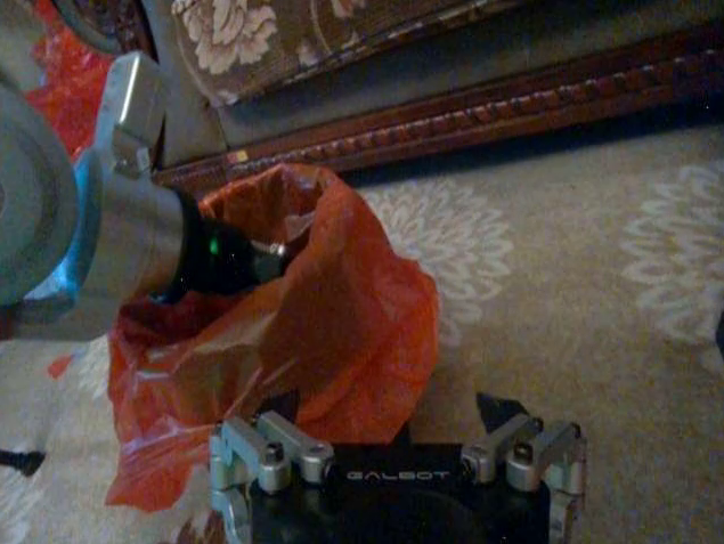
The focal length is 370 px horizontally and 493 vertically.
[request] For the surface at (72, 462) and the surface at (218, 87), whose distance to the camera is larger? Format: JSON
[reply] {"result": "surface at (218, 87)"}
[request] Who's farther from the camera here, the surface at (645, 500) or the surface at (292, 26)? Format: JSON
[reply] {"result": "surface at (292, 26)"}
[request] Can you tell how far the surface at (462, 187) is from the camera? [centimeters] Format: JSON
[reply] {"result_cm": 80.3}
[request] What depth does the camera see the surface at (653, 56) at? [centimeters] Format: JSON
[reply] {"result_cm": 59.2}
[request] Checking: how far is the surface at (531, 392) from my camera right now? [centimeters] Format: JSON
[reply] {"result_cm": 45.8}
